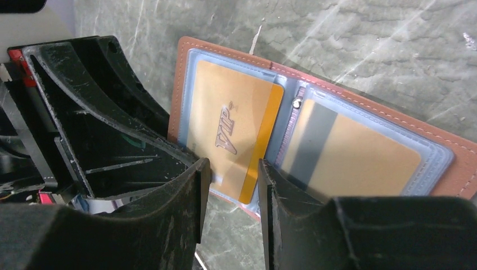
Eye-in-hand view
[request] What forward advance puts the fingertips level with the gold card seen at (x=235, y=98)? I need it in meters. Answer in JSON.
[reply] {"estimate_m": 0.03}
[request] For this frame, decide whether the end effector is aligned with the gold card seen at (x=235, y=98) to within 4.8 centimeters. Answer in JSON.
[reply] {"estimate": true}
